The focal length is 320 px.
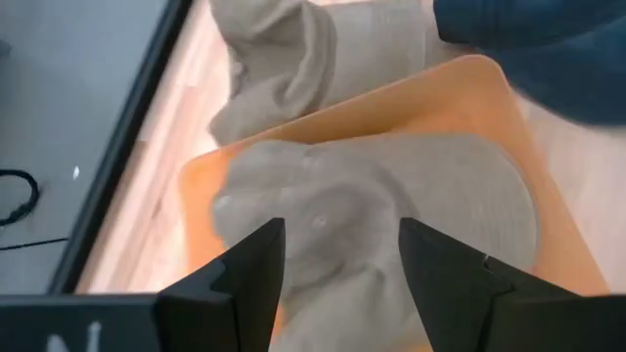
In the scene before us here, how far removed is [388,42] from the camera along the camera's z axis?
0.267m

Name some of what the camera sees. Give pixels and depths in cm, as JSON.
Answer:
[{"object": "tan hat", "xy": [380, 211], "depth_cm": 16.7}]

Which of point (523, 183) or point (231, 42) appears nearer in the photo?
point (523, 183)

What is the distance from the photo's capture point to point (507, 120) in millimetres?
216

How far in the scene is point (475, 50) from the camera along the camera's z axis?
27.3cm

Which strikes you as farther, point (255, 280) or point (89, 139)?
point (89, 139)

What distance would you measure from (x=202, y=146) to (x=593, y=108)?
0.350m

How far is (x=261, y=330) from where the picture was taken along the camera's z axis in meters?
0.077

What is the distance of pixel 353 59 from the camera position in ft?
0.881

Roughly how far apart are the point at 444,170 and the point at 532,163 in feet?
0.216

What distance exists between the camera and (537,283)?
0.063 meters

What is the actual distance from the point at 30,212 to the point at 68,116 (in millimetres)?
569

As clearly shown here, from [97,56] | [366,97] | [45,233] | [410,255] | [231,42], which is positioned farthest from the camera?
[97,56]

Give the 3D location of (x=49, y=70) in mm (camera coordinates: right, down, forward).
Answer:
(-1662, -677, 1955)

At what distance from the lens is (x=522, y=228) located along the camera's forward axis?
0.188 metres

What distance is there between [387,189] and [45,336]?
0.149 metres

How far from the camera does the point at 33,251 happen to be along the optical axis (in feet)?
5.334

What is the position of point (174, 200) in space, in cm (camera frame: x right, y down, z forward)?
(-15.5, 2.4, 34.6)
